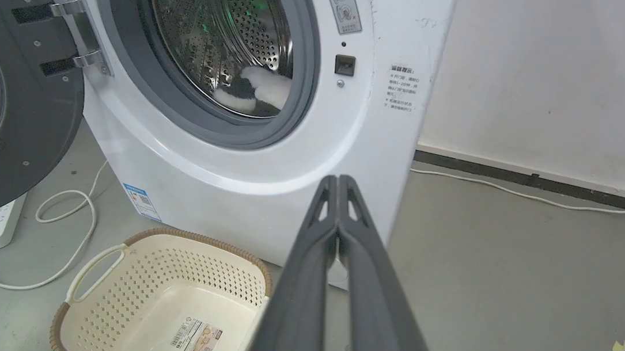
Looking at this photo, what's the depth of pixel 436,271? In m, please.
0.64 meters

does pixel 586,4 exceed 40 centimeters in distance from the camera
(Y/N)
Y

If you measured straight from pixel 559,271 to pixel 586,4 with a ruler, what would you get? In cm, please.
61 centimeters

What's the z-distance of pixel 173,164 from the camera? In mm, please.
538 millimeters

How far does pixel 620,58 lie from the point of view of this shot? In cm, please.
56 centimeters

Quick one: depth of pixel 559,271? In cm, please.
63 centimeters

